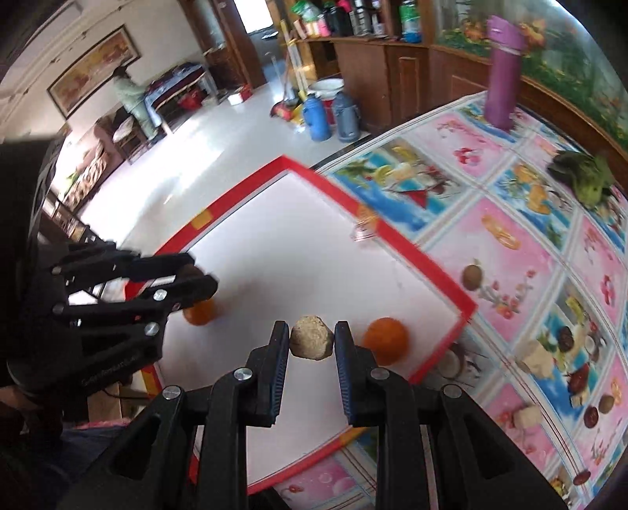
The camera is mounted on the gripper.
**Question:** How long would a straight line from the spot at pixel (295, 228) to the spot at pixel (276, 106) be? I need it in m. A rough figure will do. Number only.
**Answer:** 2.24

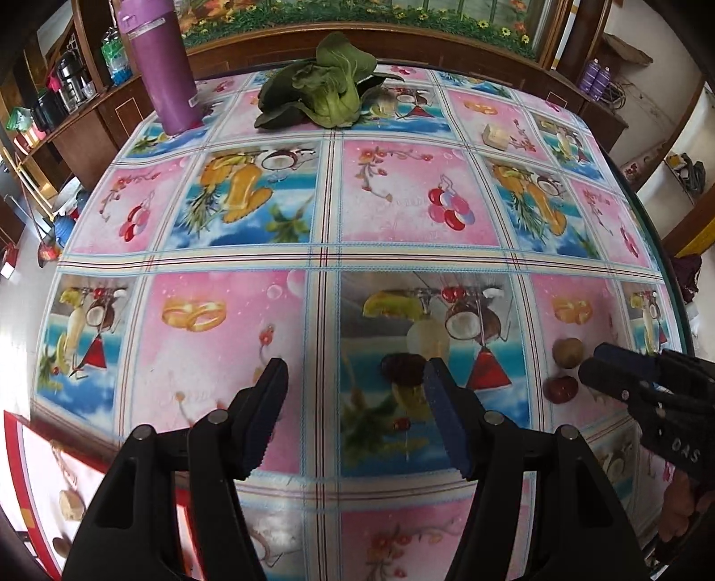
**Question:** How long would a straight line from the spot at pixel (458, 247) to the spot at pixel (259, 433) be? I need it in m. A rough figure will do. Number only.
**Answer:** 0.18

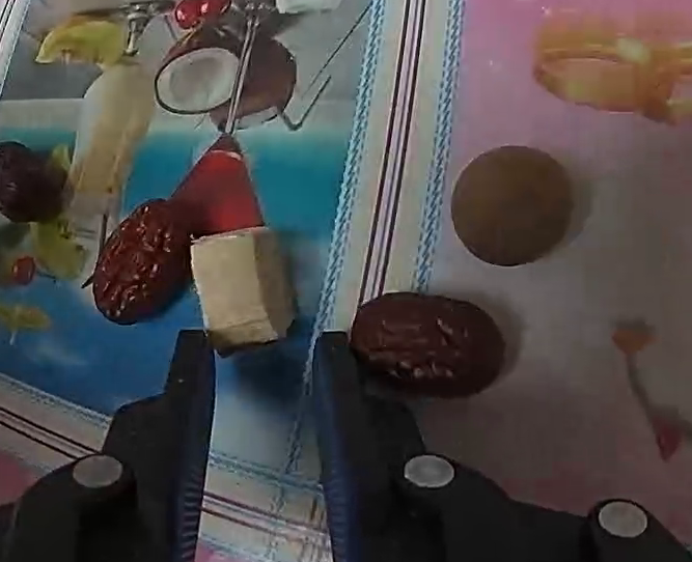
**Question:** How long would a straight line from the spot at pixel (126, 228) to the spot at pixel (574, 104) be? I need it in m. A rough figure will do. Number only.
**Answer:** 0.10

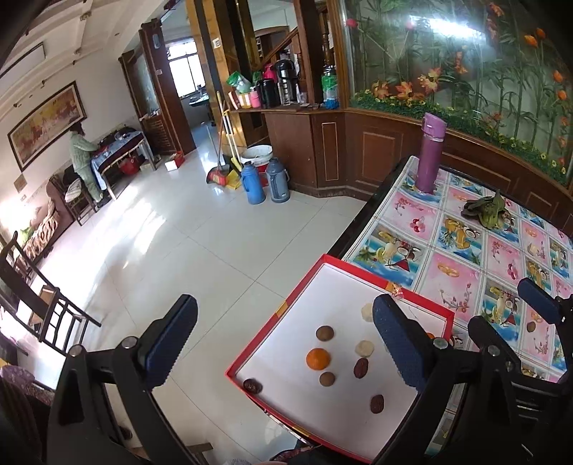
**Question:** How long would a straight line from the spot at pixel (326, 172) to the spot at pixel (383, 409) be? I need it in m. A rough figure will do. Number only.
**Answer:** 1.62

